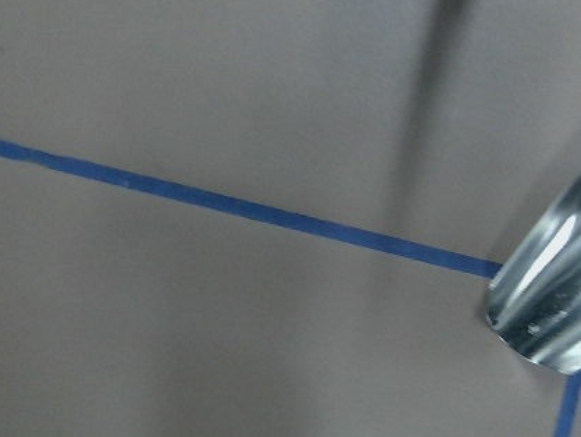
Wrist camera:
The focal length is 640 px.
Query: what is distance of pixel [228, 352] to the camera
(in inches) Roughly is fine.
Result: 15 inches
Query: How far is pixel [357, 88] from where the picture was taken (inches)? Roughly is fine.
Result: 15 inches
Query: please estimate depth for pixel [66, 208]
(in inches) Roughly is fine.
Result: 16 inches
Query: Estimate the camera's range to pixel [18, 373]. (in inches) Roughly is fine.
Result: 15 inches
